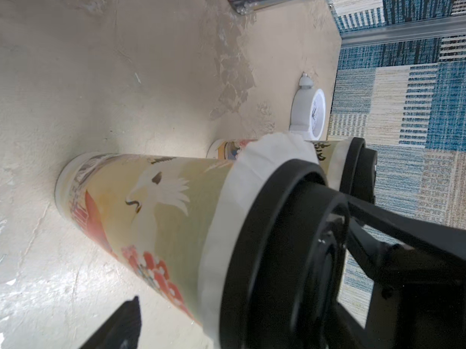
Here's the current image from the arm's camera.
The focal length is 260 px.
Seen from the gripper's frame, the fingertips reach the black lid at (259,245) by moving 0.8 centimeters right, 3.0 centimeters up and 0.3 centimeters forward.
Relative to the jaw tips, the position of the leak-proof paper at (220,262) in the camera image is higher.
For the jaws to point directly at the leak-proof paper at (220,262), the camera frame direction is up.
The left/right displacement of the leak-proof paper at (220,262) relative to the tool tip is 0.5 centimeters left.
